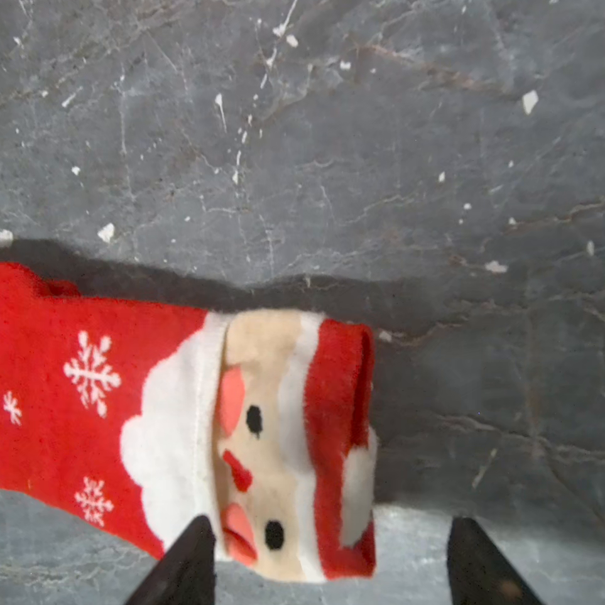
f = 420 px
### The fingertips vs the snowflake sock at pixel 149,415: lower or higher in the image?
Lower.

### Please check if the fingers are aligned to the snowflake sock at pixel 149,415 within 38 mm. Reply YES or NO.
NO.

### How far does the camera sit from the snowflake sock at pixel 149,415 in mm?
135

